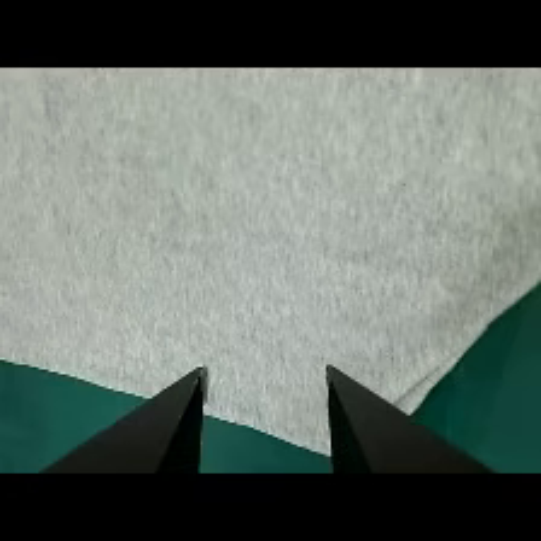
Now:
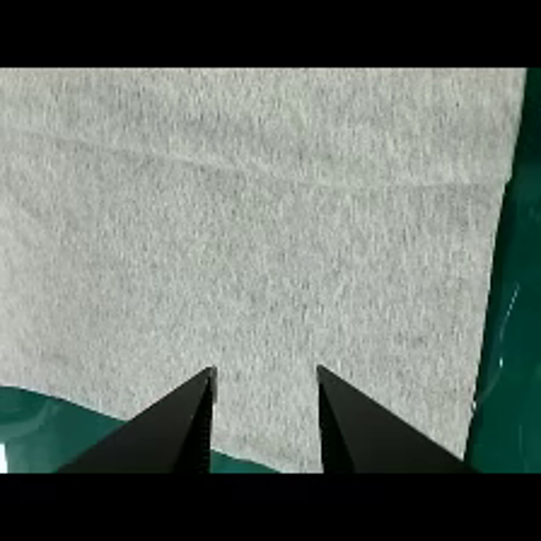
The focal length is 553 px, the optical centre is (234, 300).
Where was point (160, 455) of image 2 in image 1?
on the gripper
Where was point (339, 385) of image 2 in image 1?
on the gripper
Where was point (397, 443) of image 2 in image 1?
on the gripper
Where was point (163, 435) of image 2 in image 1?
on the gripper
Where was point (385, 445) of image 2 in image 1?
on the gripper
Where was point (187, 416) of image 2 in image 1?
on the gripper
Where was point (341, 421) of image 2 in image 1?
on the gripper
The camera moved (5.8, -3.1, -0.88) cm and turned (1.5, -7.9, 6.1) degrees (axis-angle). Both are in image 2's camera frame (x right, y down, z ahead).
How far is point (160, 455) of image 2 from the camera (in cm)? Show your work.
Same point in image 1: it moves with the camera, so can't triangulate
Depth by eye: about 11.2 cm
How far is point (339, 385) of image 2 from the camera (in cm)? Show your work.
Same point in image 1: it moves with the camera, so can't triangulate
Depth by eye: about 15.2 cm
